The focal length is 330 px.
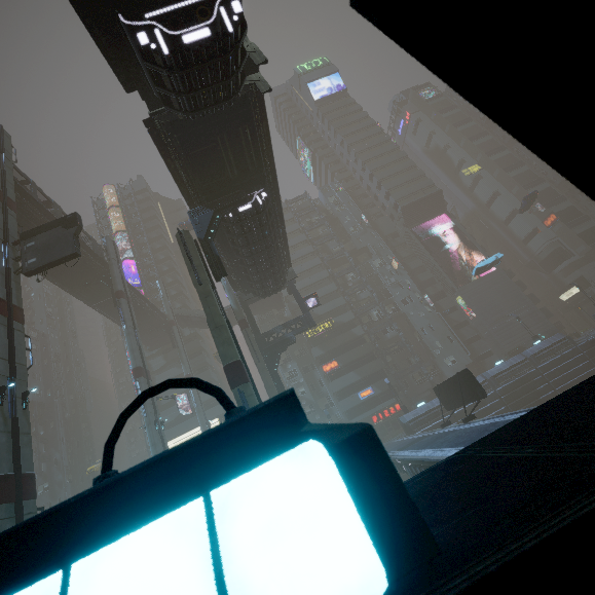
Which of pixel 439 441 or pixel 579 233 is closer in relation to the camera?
pixel 439 441

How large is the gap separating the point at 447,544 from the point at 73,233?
24149mm

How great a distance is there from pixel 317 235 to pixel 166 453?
6708 centimetres

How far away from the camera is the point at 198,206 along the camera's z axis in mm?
19719

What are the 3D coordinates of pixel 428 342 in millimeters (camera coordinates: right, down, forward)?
(21586, 7395, 55570)

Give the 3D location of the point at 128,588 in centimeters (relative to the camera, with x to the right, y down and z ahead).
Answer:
(-30, 51, 59)

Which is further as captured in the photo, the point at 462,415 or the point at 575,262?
the point at 575,262

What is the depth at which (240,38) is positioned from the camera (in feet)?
33.6

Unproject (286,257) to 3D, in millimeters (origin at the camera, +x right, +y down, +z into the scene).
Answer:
(-1042, -3599, 28992)

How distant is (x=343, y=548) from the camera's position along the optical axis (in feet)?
1.87

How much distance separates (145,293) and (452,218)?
60909 mm

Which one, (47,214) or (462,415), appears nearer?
(47,214)

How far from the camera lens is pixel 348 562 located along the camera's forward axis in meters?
0.56

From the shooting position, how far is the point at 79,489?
56501 mm

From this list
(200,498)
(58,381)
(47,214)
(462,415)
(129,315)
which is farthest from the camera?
(58,381)

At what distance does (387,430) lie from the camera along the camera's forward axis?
50779 millimetres

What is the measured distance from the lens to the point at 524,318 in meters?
54.7

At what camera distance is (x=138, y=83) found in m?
12.7

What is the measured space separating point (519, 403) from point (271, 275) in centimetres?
3321

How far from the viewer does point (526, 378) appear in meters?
40.2

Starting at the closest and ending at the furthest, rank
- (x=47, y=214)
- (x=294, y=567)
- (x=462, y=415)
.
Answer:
(x=294, y=567) → (x=47, y=214) → (x=462, y=415)

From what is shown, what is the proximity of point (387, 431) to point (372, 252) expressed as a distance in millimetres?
31664

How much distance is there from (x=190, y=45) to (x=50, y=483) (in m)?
66.2
